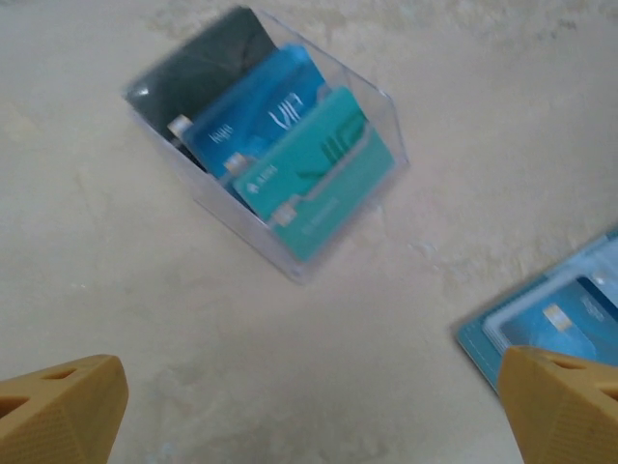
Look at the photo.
from the fingertips, is the black card located at (207, 64) under 30 cm away
[A] No [B] Yes
B
Looking at this frame, how far are the fingertips from the card holder located at (528, 314)?
[A] 13.8 cm [B] 24.7 cm [C] 44.2 cm
A
